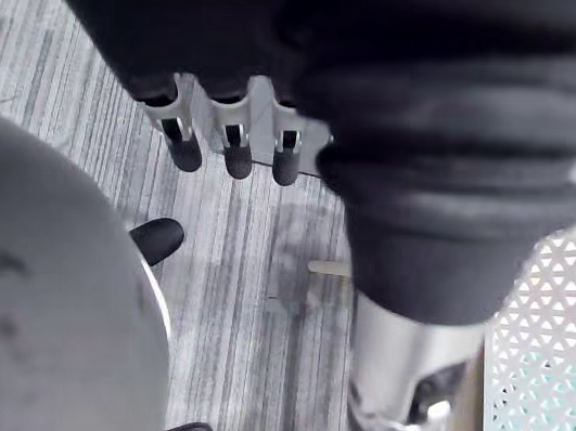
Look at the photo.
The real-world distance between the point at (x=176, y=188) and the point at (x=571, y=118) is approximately 590 mm.
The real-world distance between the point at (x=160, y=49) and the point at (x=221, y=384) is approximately 606 mm.
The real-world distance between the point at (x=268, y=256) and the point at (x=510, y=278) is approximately 574 mm.
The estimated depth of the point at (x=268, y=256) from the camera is 636 mm.
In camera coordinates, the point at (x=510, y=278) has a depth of 72 mm.
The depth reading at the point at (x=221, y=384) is 568 mm.
